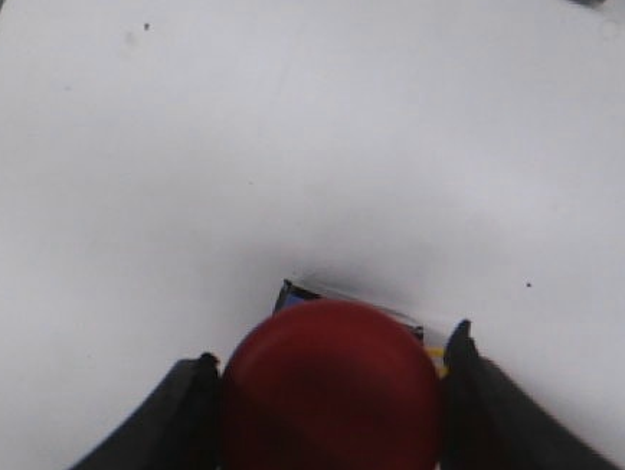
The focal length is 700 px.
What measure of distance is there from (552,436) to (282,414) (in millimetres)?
43

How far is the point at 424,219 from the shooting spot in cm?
18.8

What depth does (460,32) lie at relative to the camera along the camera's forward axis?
188mm

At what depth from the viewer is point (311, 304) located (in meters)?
0.120

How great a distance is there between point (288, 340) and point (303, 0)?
0.361 ft

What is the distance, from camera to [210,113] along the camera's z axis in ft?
0.630

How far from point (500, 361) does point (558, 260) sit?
3.1 cm

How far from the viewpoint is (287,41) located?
191 millimetres

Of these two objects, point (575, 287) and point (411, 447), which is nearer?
point (411, 447)

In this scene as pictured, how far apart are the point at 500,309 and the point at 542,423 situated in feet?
0.307

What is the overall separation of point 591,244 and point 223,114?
104mm

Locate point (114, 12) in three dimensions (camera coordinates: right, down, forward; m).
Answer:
(-0.053, -0.060, 0.194)

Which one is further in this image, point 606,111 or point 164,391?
point 606,111

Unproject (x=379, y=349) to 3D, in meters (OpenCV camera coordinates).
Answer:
(0.011, 0.019, 0.115)

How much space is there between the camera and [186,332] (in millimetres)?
192

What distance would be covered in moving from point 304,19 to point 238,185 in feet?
0.157

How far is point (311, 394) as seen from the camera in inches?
4.53

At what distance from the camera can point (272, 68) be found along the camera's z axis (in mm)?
191

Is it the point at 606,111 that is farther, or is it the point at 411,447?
the point at 606,111

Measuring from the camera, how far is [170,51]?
193 millimetres

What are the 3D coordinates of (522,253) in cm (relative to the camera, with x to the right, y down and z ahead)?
(5.6, 0.5, 18.7)
